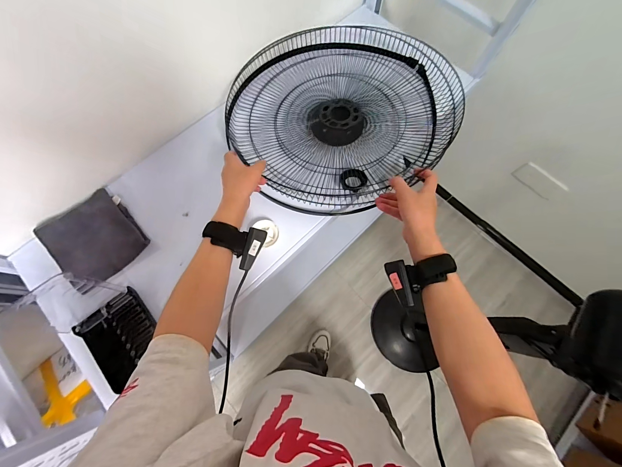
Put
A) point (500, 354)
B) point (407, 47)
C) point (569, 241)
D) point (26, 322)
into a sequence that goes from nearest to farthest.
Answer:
point (500, 354), point (407, 47), point (26, 322), point (569, 241)

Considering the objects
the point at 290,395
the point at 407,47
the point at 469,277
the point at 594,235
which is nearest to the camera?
the point at 290,395

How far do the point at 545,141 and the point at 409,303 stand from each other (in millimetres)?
1200

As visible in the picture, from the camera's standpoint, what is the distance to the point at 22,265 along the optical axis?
559 millimetres

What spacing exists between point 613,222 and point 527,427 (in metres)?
1.073

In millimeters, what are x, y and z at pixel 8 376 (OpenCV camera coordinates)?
(-448, 211, 397)

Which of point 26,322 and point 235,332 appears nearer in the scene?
point 26,322

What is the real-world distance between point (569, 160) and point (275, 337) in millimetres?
1463

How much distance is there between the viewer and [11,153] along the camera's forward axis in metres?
0.494

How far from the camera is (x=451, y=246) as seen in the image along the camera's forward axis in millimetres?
1618

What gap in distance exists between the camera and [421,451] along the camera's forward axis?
3.879ft

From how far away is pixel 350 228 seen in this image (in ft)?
4.312

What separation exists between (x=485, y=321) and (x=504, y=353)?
0.038 meters

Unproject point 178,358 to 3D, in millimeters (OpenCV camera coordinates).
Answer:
(-156, 146, 314)

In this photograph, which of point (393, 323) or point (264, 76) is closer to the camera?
point (264, 76)

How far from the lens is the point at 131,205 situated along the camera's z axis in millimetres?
579

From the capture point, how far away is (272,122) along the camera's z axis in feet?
2.104

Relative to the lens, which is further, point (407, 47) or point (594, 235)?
point (594, 235)

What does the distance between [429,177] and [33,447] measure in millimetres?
667

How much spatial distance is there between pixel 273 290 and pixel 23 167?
92.1cm

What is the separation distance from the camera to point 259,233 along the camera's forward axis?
44.0 cm

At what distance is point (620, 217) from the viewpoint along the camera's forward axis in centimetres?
88.9

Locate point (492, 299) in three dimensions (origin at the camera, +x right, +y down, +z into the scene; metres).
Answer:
(0.998, 0.362, 1.472)
